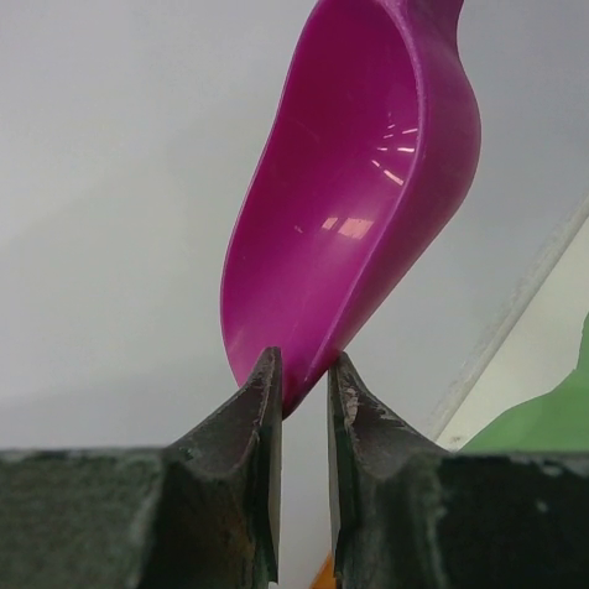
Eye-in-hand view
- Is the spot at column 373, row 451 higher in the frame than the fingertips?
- no
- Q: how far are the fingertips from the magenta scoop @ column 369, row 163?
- 67 millimeters
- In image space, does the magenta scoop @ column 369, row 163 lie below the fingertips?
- no
